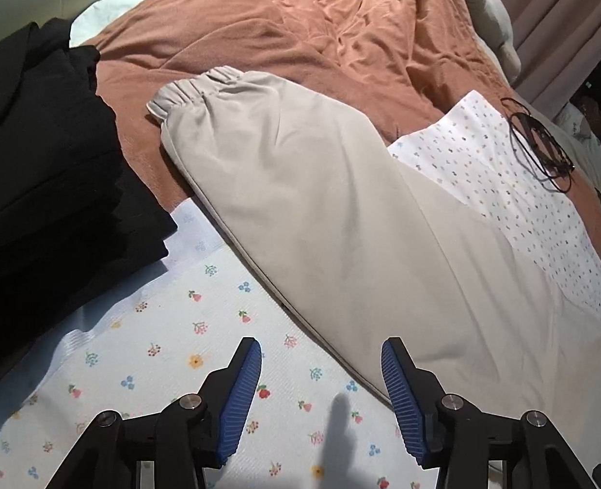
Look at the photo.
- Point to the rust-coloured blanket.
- (x=316, y=27)
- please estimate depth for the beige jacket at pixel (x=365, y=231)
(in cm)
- Around 21.3 cm
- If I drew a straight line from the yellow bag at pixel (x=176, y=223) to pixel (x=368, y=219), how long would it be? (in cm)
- Not visible
